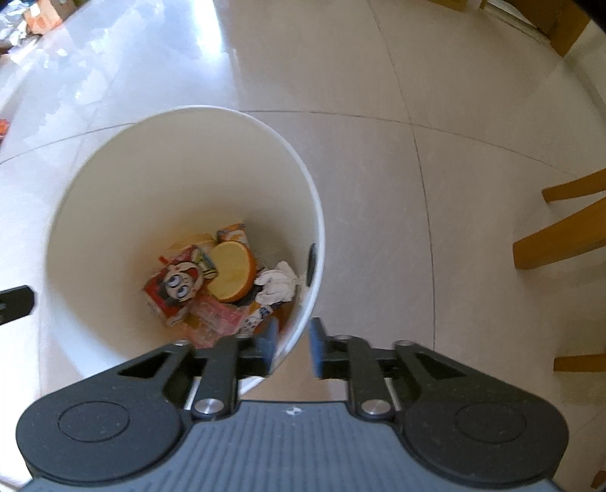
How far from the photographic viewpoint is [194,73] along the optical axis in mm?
506

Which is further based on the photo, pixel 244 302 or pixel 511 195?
pixel 511 195

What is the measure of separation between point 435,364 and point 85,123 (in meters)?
0.800

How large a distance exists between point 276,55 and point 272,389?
67.9cm

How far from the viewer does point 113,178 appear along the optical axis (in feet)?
0.581

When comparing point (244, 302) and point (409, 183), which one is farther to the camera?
point (409, 183)

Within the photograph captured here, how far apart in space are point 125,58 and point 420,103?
0.801 m

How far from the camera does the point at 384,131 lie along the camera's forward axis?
48.8 centimetres

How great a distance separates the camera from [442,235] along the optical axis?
1.482 ft

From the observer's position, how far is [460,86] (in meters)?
0.537

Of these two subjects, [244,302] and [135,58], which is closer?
[244,302]

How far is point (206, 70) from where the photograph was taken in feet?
1.668

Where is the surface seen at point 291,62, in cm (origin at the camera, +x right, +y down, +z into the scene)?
(-2.5, -43.4, 51.9)

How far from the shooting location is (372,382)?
64mm

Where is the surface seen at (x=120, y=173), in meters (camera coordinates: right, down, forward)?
(-0.144, -0.065, 0.179)

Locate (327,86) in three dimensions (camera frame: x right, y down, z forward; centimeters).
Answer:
(5.0, -35.5, 50.6)

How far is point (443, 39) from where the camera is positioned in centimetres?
58.1

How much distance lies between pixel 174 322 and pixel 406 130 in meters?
0.521

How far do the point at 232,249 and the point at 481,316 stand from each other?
439 millimetres

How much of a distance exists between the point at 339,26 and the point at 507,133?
0.525 m

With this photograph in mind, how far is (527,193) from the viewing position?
491 millimetres
